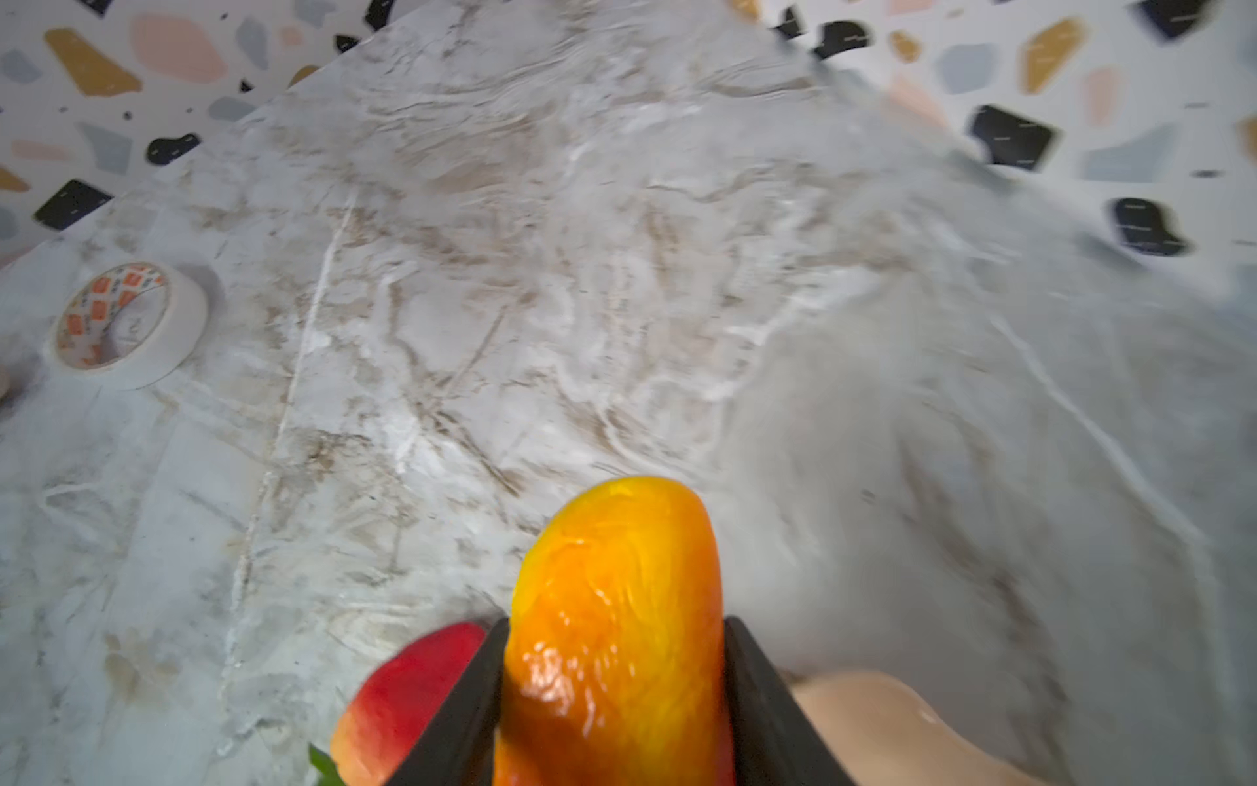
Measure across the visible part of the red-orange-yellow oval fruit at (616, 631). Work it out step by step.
Real size ≈ 4.0 cm
Opposite edges: (510, 631), (722, 631)
Size in the image = 722 - 510 = 212 px
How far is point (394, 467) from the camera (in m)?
0.28
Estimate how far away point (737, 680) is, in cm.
7.7
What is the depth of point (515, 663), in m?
0.08
